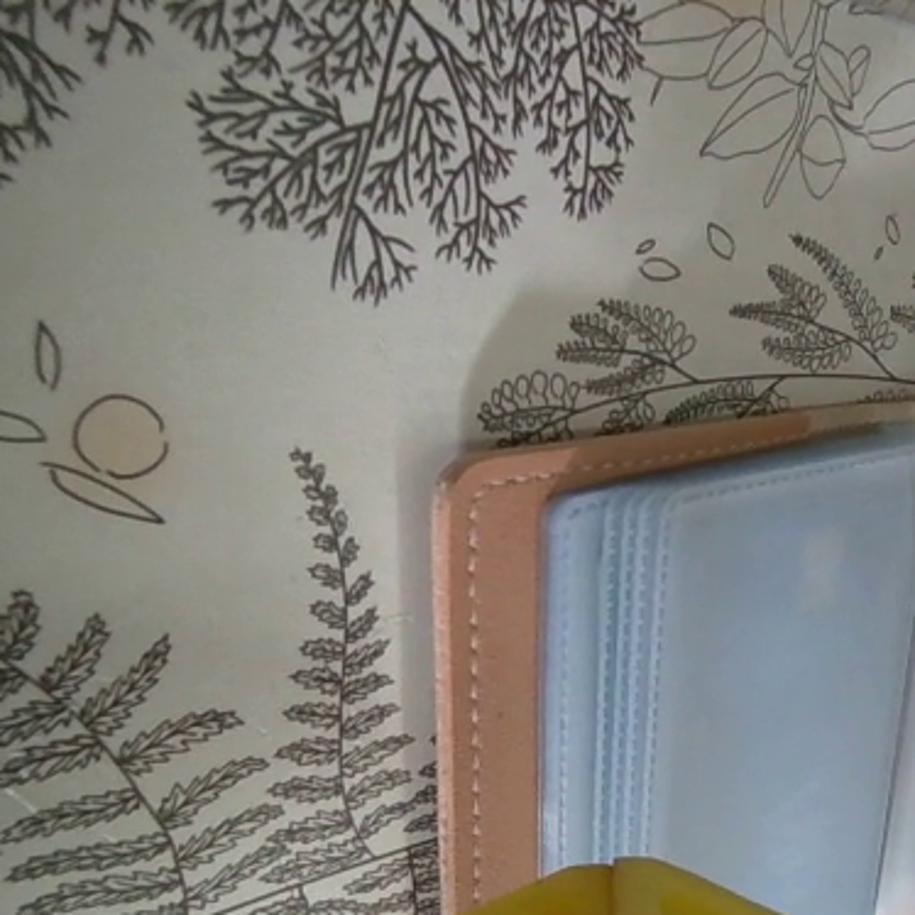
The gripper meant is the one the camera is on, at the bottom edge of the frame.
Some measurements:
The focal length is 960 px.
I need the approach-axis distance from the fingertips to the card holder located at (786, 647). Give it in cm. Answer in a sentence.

Looking down the gripper's axis, the fingertips are behind the card holder located at (786, 647) by 3.8 centimeters.

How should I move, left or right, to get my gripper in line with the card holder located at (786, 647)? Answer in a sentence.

To grasp the card holder located at (786, 647), the jaws have to slide right.

